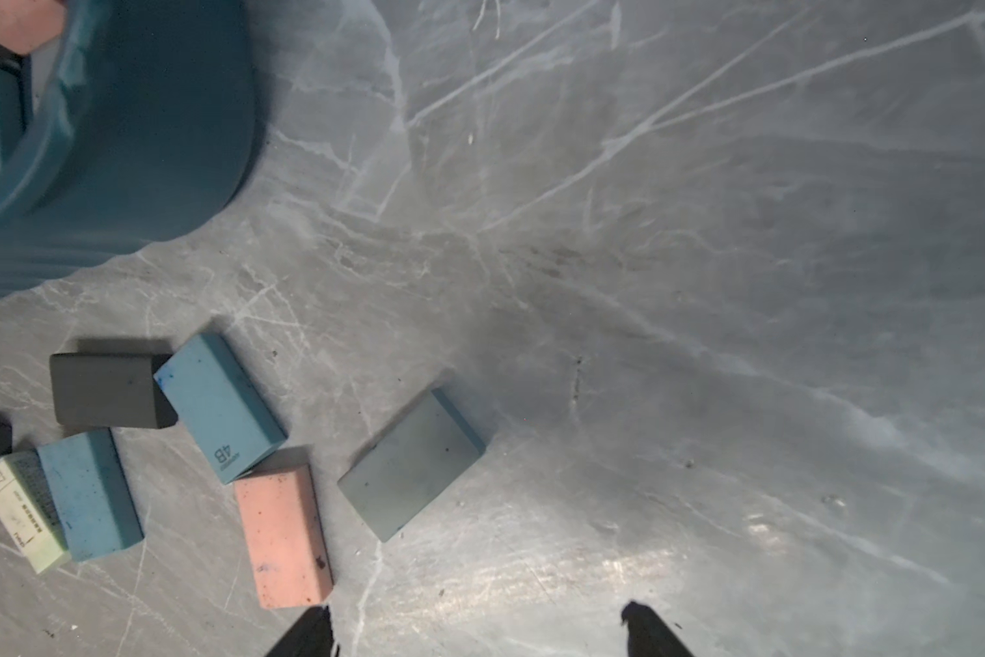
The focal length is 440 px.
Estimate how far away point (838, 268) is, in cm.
12.1
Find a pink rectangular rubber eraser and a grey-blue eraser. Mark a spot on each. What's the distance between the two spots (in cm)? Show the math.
Pink rectangular rubber eraser: pixel (278, 495), depth ≈ 14.9 cm
Grey-blue eraser: pixel (208, 389), depth ≈ 15.0 cm
Difference in the image plane ≈ 4.1 cm
Depth difference = 15.0 - 14.9 = 0.1 cm
Straight-line distance = √(difference in the image plane² + depth difference²) = √(4.1² + 0.1²) = 4.1 cm
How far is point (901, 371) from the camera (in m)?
0.120
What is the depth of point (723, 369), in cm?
12.9
